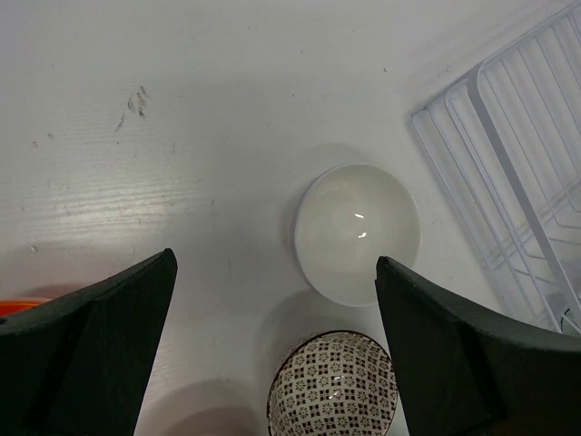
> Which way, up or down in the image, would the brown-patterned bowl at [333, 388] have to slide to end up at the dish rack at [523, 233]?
up
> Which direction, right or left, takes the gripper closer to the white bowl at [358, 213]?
right
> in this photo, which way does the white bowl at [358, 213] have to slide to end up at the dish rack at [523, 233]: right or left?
right
